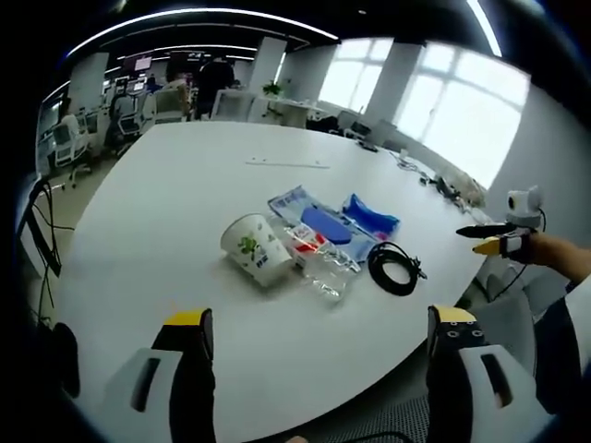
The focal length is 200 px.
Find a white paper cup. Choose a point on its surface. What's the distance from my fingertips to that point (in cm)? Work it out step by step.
Where the fingertips would meet: pixel (311, 302), depth ≈ 12.4 cm
White paper cup: pixel (249, 240), depth ≈ 22.9 cm
Forward = object depth − fingertip depth = 22.9 − 12.4 = 10.5 cm
Right of the fingertips ≈ -7.7 cm
Down from the fingertips ≈ -3.5 cm
Distance = √(forward² + right² + down²) = √(10.5² + (-7.7)² + (-3.5)²) = 13.5 cm
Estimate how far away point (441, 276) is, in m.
0.383
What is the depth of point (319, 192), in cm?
50.5
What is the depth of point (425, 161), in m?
2.183
